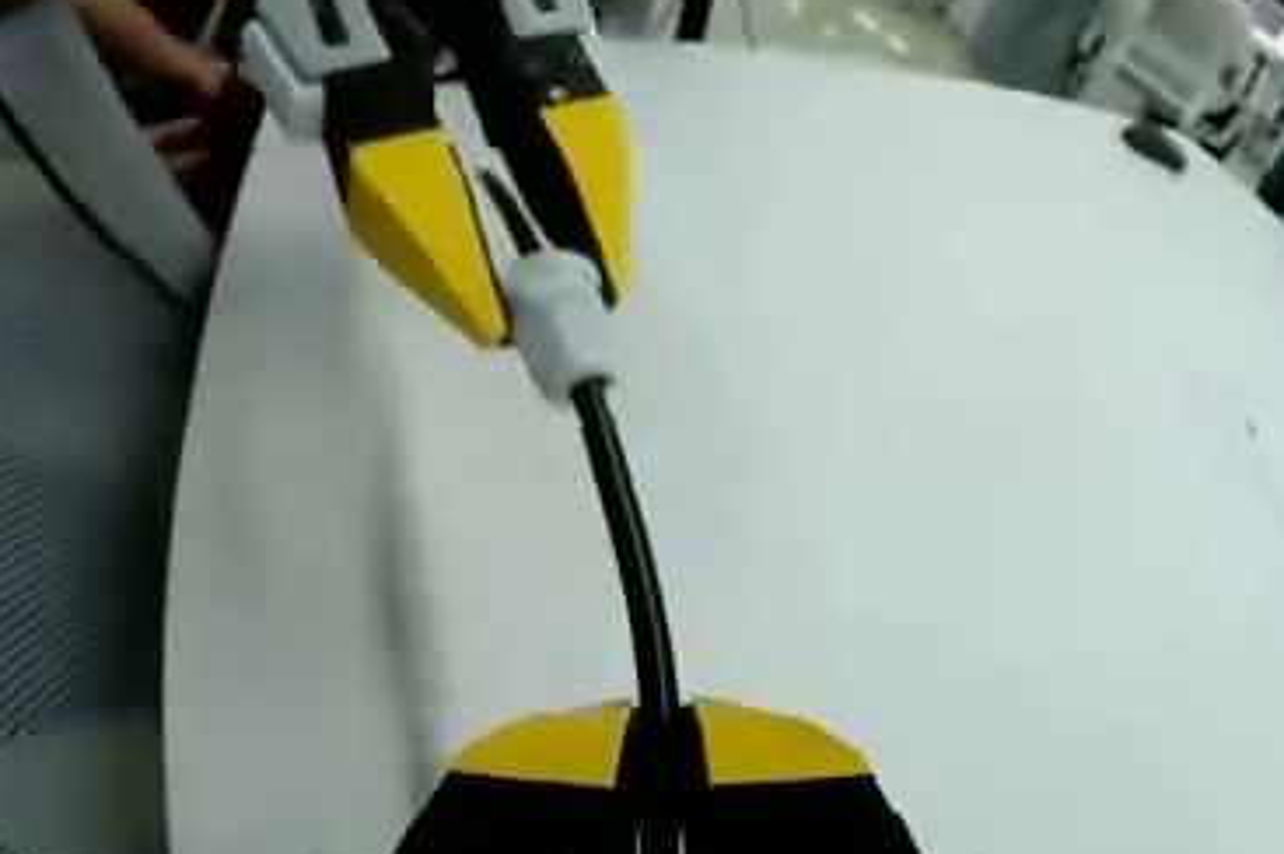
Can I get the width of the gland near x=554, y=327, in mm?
19 mm
